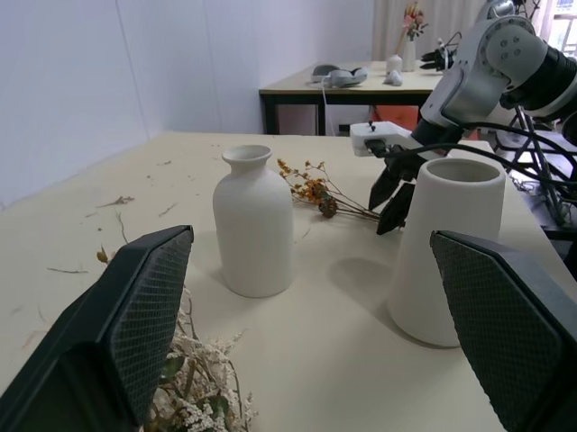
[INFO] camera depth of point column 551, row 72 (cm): 33.7
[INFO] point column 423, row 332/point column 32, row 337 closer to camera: point column 423, row 332
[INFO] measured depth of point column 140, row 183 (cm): 66.8
